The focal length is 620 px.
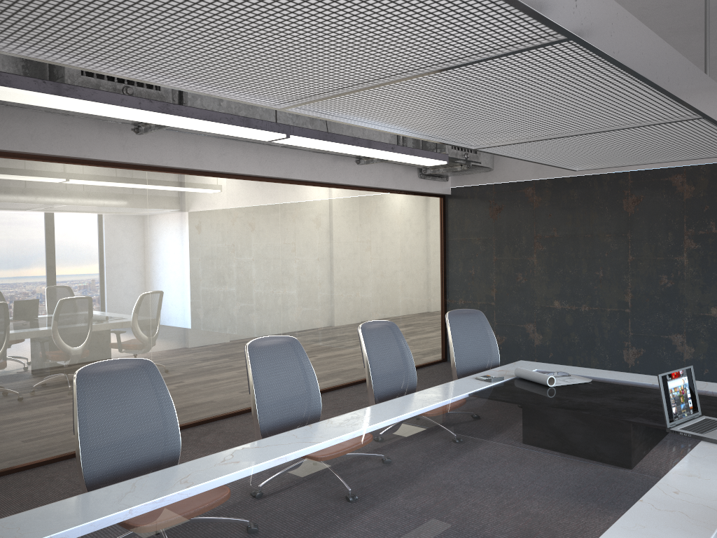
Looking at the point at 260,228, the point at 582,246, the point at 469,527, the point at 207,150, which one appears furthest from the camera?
the point at 582,246

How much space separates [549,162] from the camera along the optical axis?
478cm

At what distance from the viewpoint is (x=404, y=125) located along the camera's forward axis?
3.27 meters

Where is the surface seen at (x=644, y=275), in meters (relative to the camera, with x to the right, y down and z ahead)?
(3.34, 0.08, 7.25)

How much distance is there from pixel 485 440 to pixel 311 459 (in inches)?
33.1

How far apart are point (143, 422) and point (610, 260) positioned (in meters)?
6.21

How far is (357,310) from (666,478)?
5.40m

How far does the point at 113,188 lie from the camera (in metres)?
5.32

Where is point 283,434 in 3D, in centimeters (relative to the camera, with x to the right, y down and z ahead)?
(-37, 82, 309)

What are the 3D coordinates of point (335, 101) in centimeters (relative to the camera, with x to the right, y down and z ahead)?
(-10, -73, 272)

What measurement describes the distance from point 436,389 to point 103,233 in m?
3.13

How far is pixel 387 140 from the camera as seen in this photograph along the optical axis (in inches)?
252

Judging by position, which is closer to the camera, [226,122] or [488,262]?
[226,122]

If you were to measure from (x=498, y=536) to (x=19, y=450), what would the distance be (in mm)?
4188

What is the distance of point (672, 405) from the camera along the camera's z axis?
3079 millimetres

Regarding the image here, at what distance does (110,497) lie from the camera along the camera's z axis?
2.33 meters

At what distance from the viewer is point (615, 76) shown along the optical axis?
2388 millimetres

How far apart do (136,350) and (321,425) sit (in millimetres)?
2867

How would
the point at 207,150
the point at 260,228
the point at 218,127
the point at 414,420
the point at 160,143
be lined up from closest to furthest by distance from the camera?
1. the point at 414,420
2. the point at 218,127
3. the point at 160,143
4. the point at 207,150
5. the point at 260,228

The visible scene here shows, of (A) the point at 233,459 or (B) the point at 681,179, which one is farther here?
(B) the point at 681,179

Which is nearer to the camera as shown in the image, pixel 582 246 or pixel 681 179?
pixel 681 179

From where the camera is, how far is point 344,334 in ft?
24.7

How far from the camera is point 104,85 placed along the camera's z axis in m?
3.77
